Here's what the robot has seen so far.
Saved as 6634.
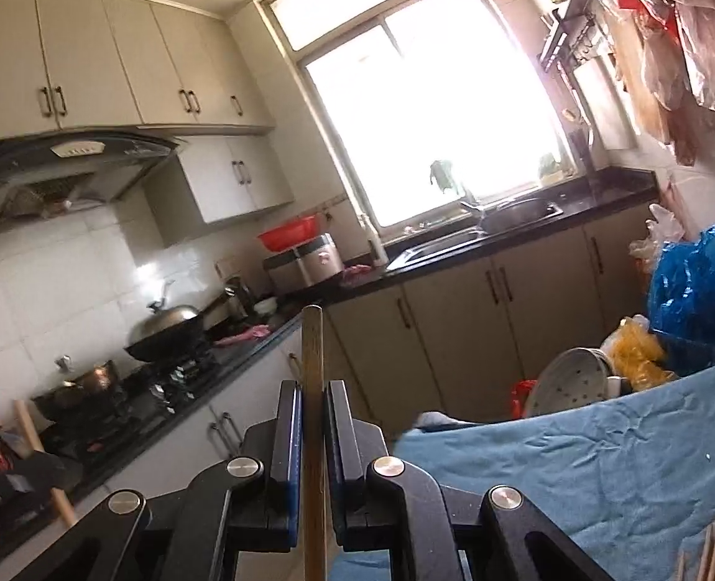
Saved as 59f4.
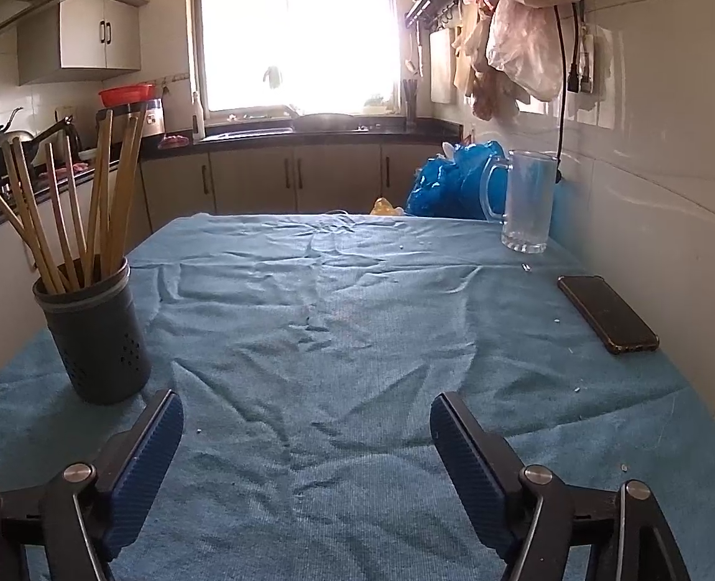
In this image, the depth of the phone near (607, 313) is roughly 39 cm.
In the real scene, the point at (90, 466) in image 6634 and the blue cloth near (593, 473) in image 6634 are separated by 96 cm, point to point.
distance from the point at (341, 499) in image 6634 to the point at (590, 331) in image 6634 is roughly 147 cm
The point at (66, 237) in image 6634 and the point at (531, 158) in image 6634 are 212 cm apart.
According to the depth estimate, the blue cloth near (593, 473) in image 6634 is 33 cm from the camera.
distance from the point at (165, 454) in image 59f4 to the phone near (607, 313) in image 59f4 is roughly 46 cm
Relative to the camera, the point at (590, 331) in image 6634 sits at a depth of 124 cm.
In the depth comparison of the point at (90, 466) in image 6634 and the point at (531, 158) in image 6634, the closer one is the point at (90, 466) in image 6634.
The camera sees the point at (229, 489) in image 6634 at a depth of 7 cm.
